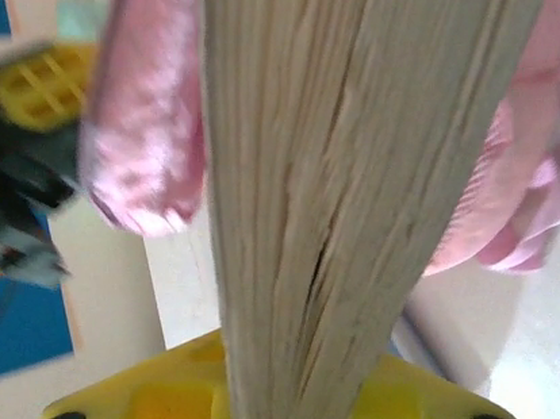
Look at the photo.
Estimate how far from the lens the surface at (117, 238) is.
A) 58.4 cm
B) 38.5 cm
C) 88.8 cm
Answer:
C)
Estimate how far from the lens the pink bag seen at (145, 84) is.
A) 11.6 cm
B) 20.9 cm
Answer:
B)
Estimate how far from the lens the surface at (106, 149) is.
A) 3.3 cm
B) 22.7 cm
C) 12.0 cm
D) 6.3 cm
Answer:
B)
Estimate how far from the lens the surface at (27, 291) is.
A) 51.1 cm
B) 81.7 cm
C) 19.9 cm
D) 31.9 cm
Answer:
B)
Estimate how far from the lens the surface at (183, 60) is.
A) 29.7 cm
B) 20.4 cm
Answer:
B)
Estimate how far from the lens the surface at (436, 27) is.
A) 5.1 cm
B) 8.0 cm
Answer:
A)
